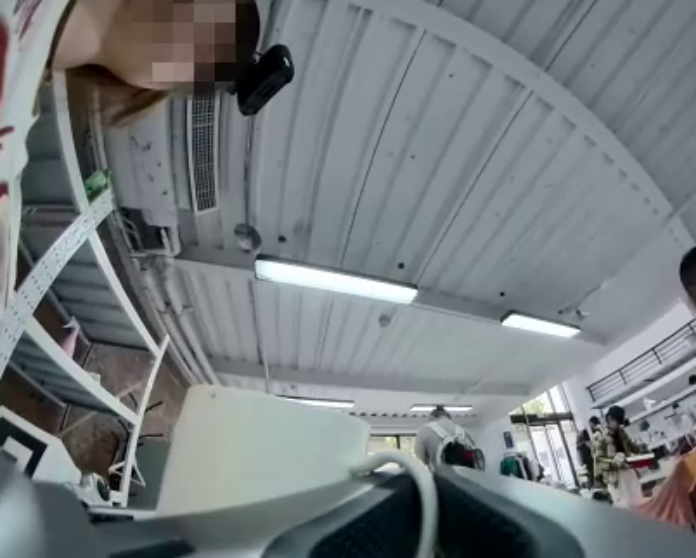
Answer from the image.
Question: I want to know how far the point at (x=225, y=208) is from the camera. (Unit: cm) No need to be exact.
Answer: 210 centimetres.

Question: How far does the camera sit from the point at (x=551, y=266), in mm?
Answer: 2118 millimetres.

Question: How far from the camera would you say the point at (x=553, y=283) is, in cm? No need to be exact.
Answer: 226 centimetres.

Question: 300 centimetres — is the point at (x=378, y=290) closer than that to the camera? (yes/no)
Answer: Yes.

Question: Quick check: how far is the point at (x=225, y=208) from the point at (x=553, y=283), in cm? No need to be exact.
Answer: 316 centimetres.

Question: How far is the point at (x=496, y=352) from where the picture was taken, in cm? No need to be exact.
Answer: 324 centimetres.

